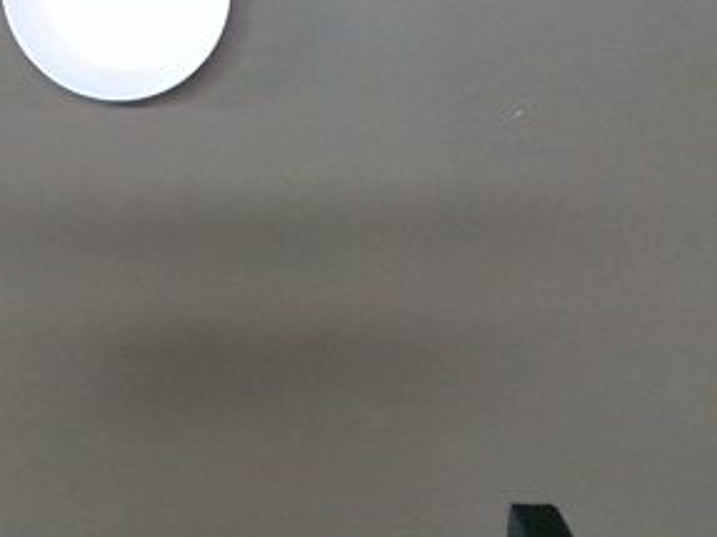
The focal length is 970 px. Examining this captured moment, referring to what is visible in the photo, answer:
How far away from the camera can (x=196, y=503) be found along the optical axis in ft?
1.990

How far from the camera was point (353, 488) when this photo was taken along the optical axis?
610 millimetres

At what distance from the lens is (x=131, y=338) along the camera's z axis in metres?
0.574

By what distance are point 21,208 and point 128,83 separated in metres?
0.100

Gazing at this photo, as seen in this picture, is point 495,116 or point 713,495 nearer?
point 495,116

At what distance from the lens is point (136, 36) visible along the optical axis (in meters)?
0.524

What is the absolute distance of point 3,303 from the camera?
0.563m

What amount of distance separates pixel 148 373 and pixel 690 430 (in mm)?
329

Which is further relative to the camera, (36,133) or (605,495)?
(605,495)

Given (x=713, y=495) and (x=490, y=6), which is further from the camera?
(x=713, y=495)

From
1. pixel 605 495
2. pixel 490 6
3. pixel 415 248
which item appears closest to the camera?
pixel 490 6

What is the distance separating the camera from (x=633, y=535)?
0.631m

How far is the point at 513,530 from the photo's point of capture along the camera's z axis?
5.91 inches

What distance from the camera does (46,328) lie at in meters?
0.569

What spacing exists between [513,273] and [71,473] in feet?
0.960

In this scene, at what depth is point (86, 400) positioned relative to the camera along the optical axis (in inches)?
22.96

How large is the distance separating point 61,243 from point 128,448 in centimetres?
13.3

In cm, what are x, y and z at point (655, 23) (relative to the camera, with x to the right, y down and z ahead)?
(16.7, -13.8, 54.5)

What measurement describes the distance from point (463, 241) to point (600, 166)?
0.090 metres

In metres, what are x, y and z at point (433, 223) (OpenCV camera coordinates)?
(0.043, -0.027, 0.567)

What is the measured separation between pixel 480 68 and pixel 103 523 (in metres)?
0.357

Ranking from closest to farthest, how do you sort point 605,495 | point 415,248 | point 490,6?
point 490,6 < point 415,248 < point 605,495

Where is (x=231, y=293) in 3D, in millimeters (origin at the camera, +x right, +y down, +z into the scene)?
(-75, 14, 571)
